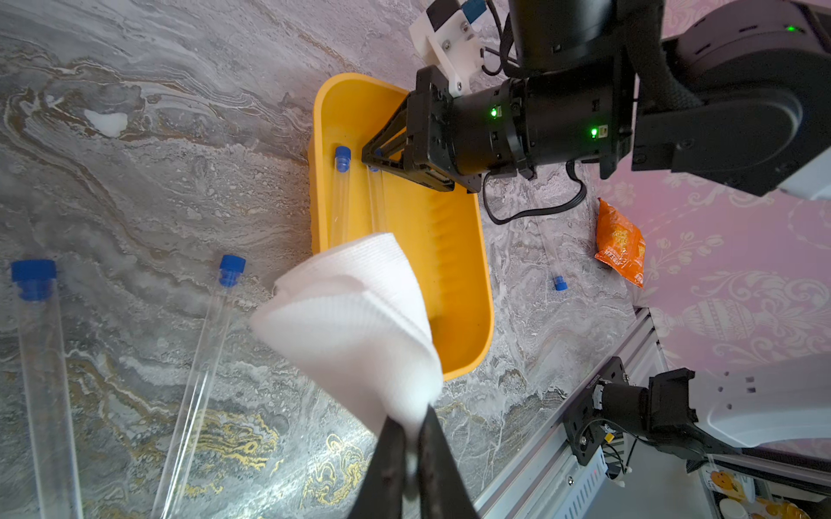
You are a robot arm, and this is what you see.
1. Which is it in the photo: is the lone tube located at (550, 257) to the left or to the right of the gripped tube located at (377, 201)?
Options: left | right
right
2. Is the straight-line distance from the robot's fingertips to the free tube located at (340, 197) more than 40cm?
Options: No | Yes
No
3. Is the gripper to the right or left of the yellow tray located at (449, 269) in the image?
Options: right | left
left
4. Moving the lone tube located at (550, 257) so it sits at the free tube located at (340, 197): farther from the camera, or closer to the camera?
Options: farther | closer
closer
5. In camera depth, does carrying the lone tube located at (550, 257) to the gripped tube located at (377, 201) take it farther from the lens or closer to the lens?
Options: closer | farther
closer
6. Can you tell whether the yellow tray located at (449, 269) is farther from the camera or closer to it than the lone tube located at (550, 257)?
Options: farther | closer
closer
